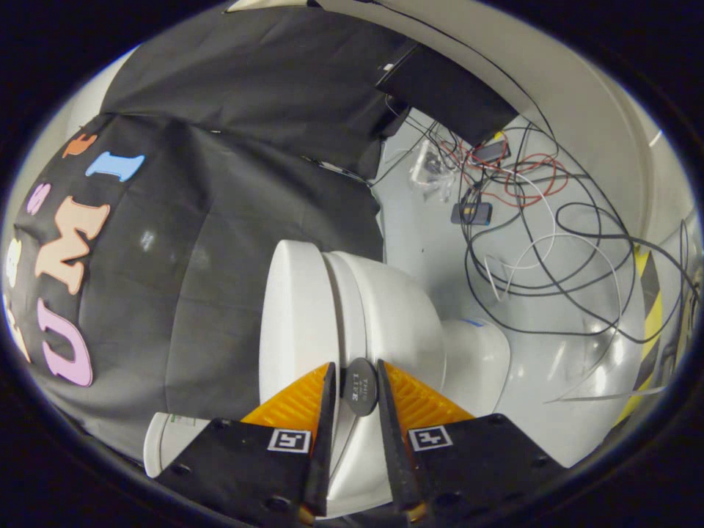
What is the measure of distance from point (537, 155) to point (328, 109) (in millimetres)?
845

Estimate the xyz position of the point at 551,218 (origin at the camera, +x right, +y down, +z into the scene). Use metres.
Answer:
(0.361, -0.100, 0.317)

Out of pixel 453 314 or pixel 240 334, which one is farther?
pixel 240 334

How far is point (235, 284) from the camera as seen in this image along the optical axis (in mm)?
681

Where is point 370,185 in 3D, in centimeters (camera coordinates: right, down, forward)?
(8.8, -43.1, 109.8)

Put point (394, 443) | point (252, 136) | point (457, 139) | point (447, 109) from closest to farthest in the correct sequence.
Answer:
point (394, 443) → point (447, 109) → point (457, 139) → point (252, 136)

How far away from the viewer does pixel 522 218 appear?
38.0cm

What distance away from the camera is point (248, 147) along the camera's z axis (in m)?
0.850

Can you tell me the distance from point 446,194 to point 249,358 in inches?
31.31

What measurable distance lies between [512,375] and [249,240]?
0.831 m

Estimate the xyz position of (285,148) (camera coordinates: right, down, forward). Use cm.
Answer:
(-29.7, -59.3, 93.0)

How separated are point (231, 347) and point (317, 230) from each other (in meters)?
0.558

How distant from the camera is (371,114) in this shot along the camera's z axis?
2.932 feet

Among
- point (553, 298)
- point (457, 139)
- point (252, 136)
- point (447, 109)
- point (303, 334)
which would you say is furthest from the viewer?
point (252, 136)

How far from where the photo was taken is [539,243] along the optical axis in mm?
341

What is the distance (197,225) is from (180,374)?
53.7 cm

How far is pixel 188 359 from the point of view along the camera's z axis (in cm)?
51.2

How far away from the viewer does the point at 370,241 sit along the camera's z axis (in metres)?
0.963

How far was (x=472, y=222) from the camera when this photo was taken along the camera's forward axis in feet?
1.675

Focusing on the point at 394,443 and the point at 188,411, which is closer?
the point at 394,443

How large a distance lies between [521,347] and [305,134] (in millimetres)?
1122

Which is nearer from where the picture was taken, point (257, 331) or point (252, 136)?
point (257, 331)

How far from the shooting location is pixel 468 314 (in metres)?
0.476
